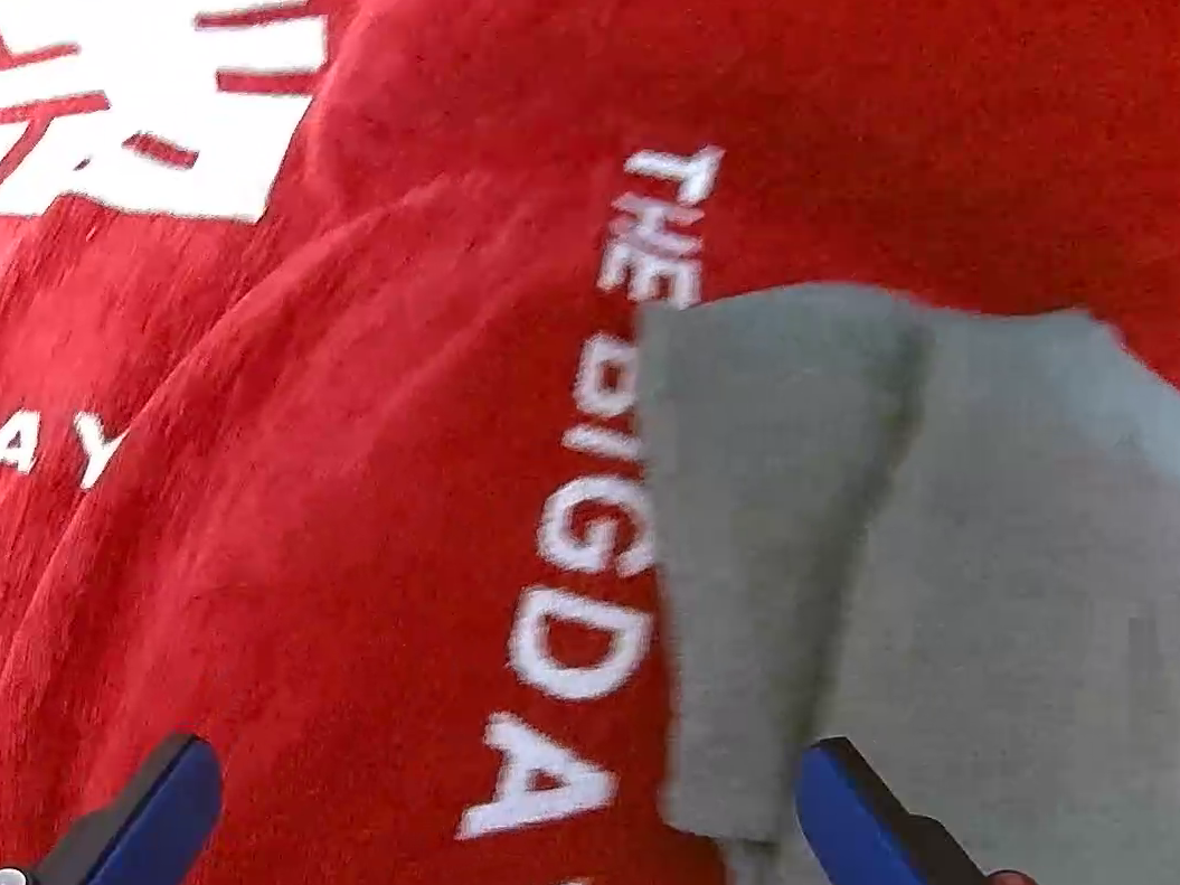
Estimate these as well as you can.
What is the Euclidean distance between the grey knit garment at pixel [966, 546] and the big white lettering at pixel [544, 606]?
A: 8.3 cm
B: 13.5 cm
B: 13.5 cm
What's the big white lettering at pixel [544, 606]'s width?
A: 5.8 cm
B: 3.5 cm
B: 3.5 cm
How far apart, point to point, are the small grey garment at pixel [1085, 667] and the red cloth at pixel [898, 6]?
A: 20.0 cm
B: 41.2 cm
A: 20.0 cm
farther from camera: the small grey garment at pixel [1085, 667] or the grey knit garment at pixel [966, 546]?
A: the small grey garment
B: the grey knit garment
B: the grey knit garment
